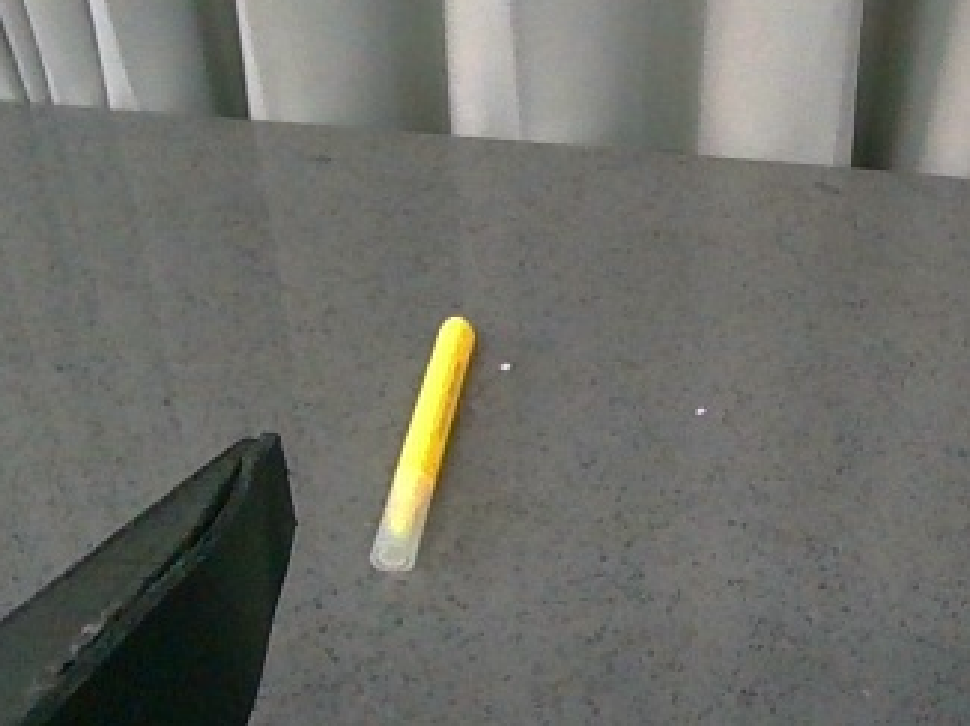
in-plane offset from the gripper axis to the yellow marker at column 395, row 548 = left by 0.098 m, down by 0.234 m
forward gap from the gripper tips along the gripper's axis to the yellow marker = 0.230 m
